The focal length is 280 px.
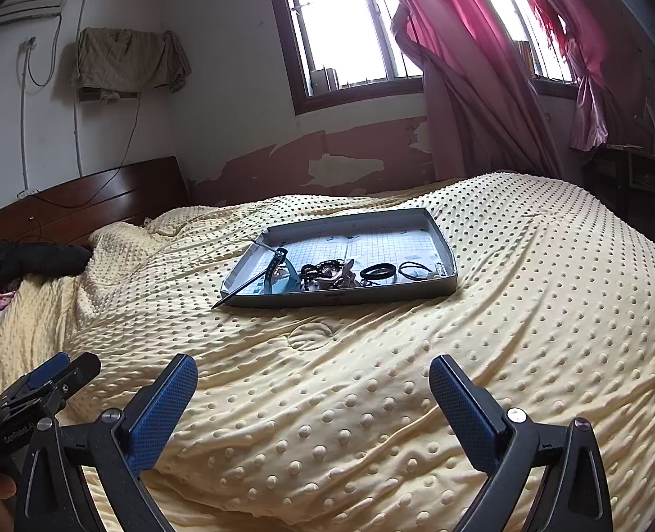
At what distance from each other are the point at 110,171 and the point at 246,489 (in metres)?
1.575

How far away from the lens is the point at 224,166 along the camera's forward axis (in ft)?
4.933

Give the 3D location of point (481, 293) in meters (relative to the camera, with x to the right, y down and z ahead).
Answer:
(0.196, 0.032, 0.311)

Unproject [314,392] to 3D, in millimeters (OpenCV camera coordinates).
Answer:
(-10, 112, 228)

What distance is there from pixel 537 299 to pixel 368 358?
211mm

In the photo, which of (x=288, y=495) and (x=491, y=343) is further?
(x=491, y=343)

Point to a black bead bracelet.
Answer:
(318, 268)

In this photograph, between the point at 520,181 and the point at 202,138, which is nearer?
the point at 520,181

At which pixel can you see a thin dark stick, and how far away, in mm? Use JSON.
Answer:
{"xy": [245, 285], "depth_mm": 461}

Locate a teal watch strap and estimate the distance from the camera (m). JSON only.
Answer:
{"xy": [285, 280], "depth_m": 0.436}

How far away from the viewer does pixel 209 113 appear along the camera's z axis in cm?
138.6

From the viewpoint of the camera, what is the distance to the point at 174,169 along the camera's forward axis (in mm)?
1506

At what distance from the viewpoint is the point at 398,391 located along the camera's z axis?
210 mm

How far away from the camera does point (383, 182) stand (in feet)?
4.149

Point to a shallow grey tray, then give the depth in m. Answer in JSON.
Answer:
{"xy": [408, 292], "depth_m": 0.348}

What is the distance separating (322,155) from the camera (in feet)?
4.291

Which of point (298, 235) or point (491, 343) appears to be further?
point (298, 235)

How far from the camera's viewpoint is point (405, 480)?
0.149 m

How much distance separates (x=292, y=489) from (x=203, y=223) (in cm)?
85.2

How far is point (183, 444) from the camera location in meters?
0.192

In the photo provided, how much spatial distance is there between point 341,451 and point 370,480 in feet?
0.106
